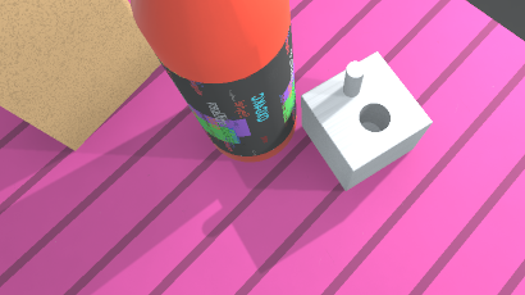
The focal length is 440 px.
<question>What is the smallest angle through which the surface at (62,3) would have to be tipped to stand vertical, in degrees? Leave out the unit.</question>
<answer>0</answer>
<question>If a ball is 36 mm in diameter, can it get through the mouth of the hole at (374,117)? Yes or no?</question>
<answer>no</answer>
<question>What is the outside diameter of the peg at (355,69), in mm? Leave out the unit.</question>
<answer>11</answer>
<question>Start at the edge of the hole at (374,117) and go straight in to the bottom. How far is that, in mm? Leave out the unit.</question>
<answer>34</answer>
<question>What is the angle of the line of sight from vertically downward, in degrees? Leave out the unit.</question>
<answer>19</answer>
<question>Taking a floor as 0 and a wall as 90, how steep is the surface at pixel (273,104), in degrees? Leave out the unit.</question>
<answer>90</answer>
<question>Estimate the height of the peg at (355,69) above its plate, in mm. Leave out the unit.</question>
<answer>27</answer>
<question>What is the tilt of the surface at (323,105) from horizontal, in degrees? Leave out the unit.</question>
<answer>0</answer>
